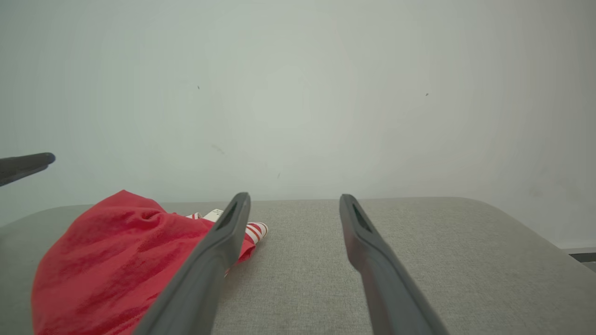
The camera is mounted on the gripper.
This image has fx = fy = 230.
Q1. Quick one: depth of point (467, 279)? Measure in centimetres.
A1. ~25cm

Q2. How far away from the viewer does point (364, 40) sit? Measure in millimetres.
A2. ~505mm

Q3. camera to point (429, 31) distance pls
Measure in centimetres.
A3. ~49cm

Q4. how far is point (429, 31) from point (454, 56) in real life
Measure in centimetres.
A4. ~8cm

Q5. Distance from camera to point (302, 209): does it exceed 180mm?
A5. Yes

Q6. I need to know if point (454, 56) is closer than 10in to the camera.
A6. No

